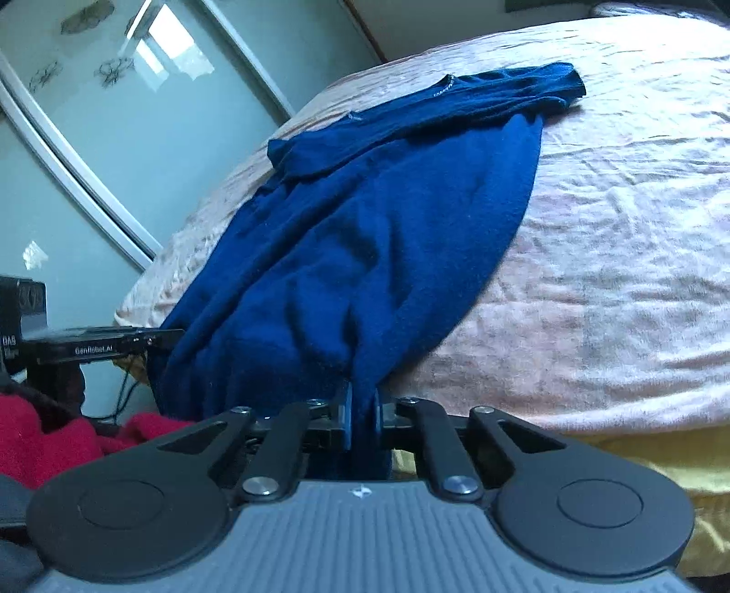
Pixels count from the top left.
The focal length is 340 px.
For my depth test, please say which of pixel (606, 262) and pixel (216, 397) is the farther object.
Pixel (216, 397).
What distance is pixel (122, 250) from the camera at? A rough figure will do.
0.77m.
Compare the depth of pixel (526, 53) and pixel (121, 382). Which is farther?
Pixel (121, 382).
